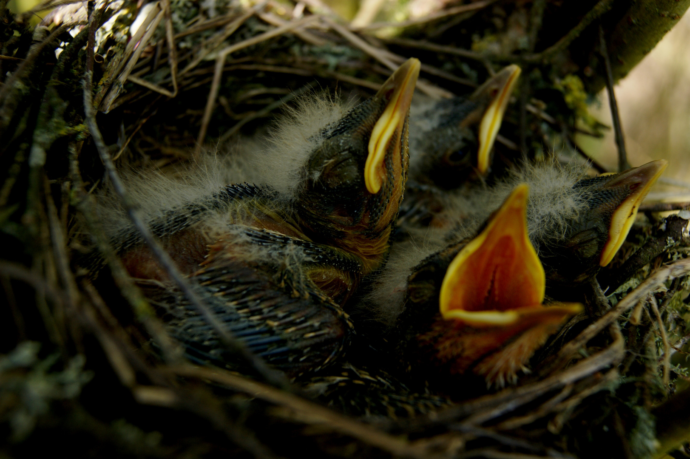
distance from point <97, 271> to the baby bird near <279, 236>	3.1 centimetres
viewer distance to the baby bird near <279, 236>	9.1 centimetres
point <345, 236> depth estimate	10.1 centimetres
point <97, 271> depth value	8.3 centimetres
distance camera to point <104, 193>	9.9 centimetres
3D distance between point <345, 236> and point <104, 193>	4.9 centimetres
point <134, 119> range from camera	11.7 centimetres
